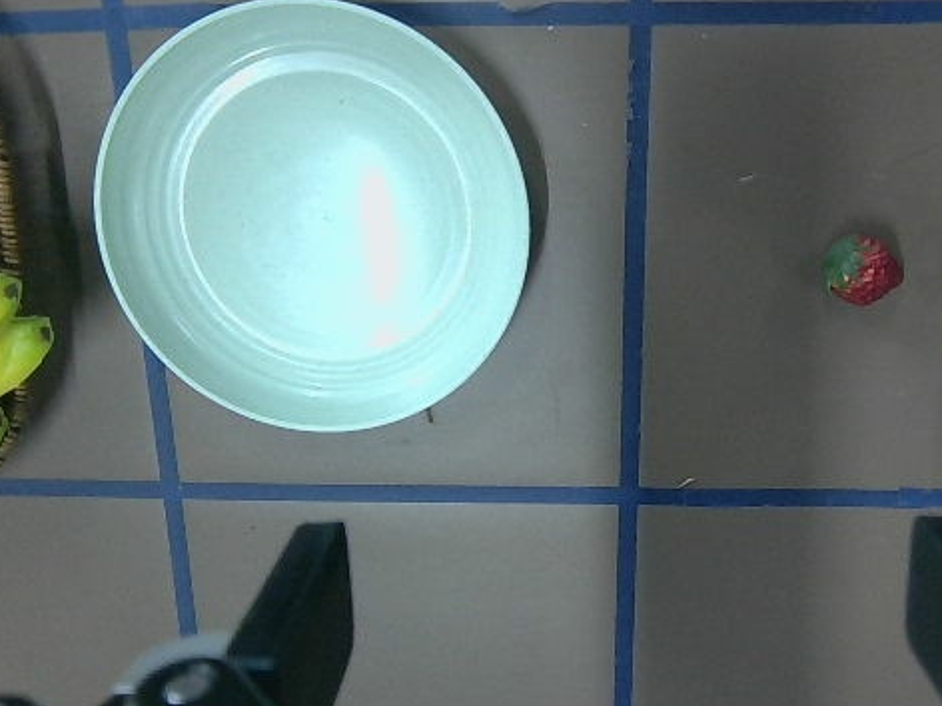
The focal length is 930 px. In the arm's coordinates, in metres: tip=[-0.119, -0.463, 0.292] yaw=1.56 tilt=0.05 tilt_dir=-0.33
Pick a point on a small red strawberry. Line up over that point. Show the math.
Small red strawberry: at (861, 270)
Where the gripper would land: (609, 236)
Gap right in the picture ~ 0.112 m
Gap up in the picture ~ -0.012 m
Picture right, in the arm's axes = (cos(yaw), sin(yaw)) = (cos(1.56), sin(1.56)) = (0.011, 1.000)
Picture up, in the arm's axes = (-sin(yaw), cos(yaw)) = (-1.000, 0.011)
Move = gap right * picture right + gap up * picture up = 0.112 * (0.011, 1.000) + (-0.012) * (-1.000, 0.011) = (0.013, 0.112) m
Target = tip + move = (-0.119, -0.463) + (0.013, 0.112) = (-0.106, -0.351) m
Distance to move = sqrt(0.013**2 + 0.112**2) = 0.113 m
Lined up to begin with (within 0.02 m)? 0.113 >= 0.02, so no
